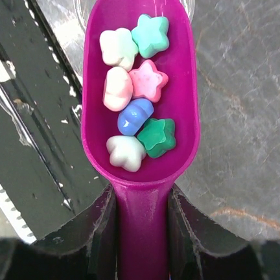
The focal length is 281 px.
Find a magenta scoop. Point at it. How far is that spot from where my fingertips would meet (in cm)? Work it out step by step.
Where the fingertips would meet: at (143, 188), depth ≈ 15.0 cm
Magenta scoop: at (176, 97), depth ≈ 15.3 cm
Ahead = object depth - fingertip depth = 15.3 - 15.0 = 0.3 cm
Right of the fingertips ≈ 1.8 cm
Down from the fingertips ≈ -4.9 cm
Straight-line distance = √(ahead² + right² + down²) = √(0.3² + 1.8² + (-4.9)²) = 5.2 cm
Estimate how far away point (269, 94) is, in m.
0.26
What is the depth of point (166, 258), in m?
0.12
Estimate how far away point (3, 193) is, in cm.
28.3
